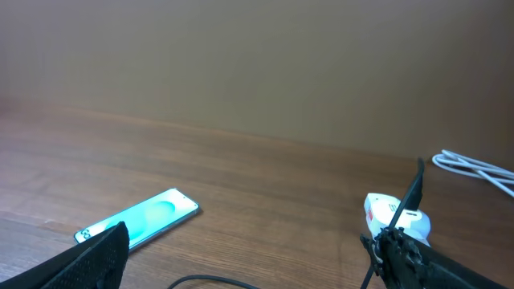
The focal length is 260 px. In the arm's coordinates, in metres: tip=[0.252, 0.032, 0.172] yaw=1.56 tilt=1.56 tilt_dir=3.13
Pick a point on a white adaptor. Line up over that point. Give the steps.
White adaptor: at (418, 225)
Where the gripper would land: below the image
Gap right in the image ≈ 0.210 m
Gap up in the image ≈ 0.168 m
Image right, in the arm's axes = (cos(yaw), sin(yaw)) = (cos(1.56), sin(1.56)) = (0.011, 1.000)
Image up, in the arm's axes = (-sin(yaw), cos(yaw)) = (-1.000, 0.011)
Move = gap right × image right + gap up × image up = 0.210 × (0.011, 1.000) + 0.168 × (-1.000, 0.011) = (-0.166, 0.212) m
Goal = tip + move = (0.252, 0.032) + (-0.166, 0.212) = (0.086, 0.244) m
Distance to move = √((-0.166)² + 0.212²) = 0.269 m
Lined up before moving (within 0.02 m)? 0.269 ≥ 0.02, so no
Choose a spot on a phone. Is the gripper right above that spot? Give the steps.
Phone: at (161, 212)
Where the gripper would land: below the image
Gap right in the image ≈ -0.112 m
Gap up in the image ≈ 0.213 m
Image right, in the arm's axes = (cos(yaw), sin(yaw)) = (cos(1.56), sin(1.56)) = (0.011, 1.000)
Image up, in the arm's axes = (-sin(yaw), cos(yaw)) = (-1.000, 0.011)
Move = gap right × image right + gap up × image up = -0.112 × (0.011, 1.000) + 0.213 × (-1.000, 0.011) = (-0.214, -0.110) m
Goal = tip + move = (0.252, 0.032) + (-0.214, -0.110) = (0.038, -0.078) m
Distance to move = √((-0.214)² + (-0.110)²) = 0.241 m
Lined up (within 0.02 m)? 0.241 ≥ 0.02, so no
